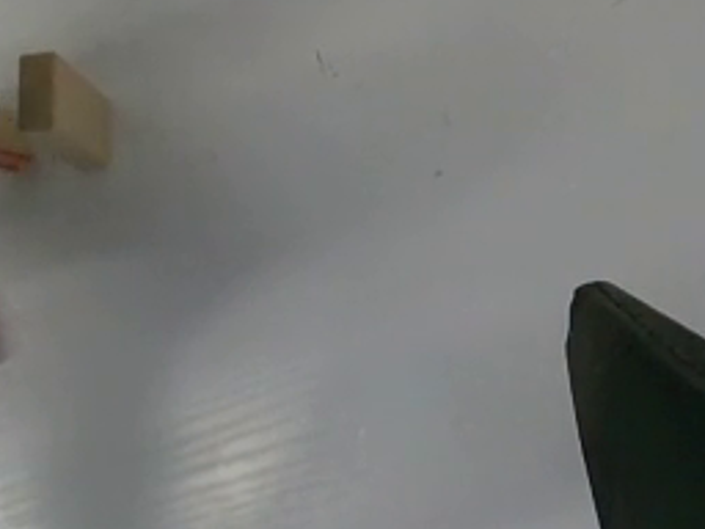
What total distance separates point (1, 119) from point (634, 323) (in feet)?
1.192

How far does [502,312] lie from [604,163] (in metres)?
0.068

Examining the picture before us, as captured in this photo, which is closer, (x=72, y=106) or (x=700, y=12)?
(x=72, y=106)

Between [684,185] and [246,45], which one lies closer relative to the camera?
[684,185]

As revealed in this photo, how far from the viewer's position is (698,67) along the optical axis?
16.27 inches

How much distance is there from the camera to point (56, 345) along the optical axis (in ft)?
1.386

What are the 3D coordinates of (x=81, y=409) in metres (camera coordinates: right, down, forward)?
(-0.105, 0.055, 0.418)

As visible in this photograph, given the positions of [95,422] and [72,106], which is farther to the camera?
[95,422]

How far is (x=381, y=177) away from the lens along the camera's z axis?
42.0 centimetres

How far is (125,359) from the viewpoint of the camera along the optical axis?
16.49 inches

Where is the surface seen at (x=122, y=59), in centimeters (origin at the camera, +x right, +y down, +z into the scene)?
(-9.5, -8.5, 43.8)

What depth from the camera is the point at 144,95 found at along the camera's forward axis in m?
0.435

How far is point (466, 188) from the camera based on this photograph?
1.363 ft

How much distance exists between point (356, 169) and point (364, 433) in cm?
10.0

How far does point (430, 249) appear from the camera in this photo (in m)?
0.413

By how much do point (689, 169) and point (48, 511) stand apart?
10.76 inches

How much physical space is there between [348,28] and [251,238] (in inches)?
3.65

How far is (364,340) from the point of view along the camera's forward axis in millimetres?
411

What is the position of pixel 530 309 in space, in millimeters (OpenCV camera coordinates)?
(65, 16, 406)

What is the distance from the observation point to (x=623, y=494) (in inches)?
5.04

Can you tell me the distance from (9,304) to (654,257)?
9.79 inches
